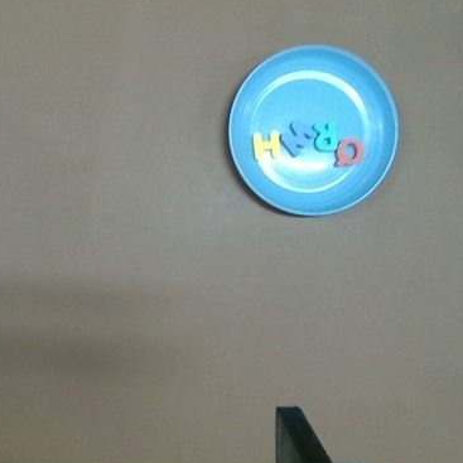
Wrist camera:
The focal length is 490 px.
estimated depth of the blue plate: 23.0 in.
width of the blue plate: 7.8 in.
